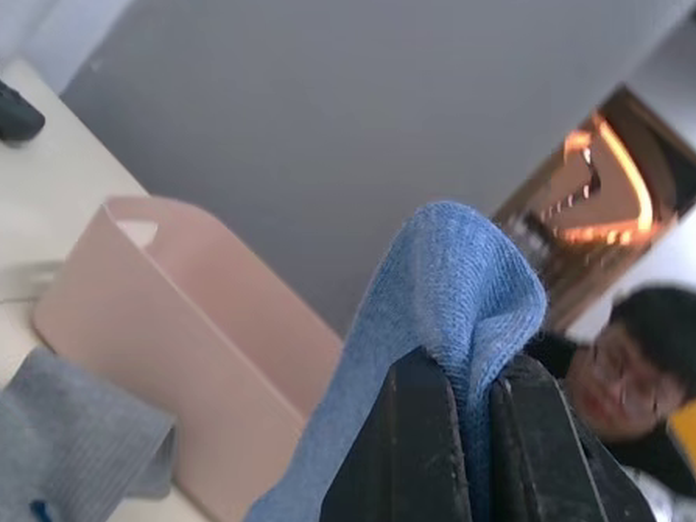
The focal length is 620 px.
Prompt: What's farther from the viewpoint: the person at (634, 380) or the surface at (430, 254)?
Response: The person at (634, 380)

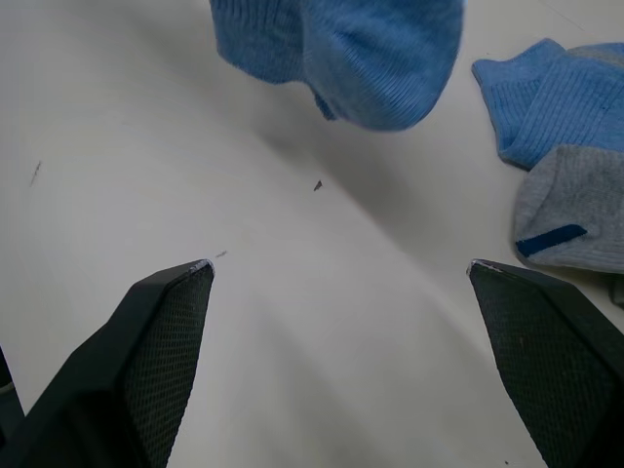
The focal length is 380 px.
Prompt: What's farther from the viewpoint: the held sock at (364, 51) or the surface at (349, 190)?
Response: The surface at (349, 190)

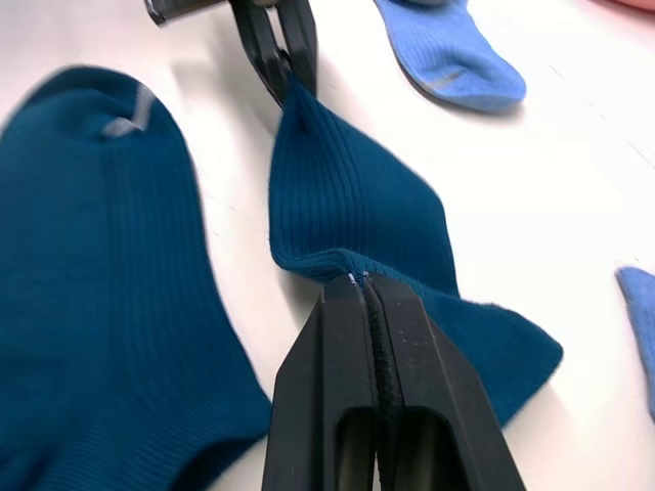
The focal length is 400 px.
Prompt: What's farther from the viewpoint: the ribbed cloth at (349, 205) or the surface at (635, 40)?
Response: The surface at (635, 40)

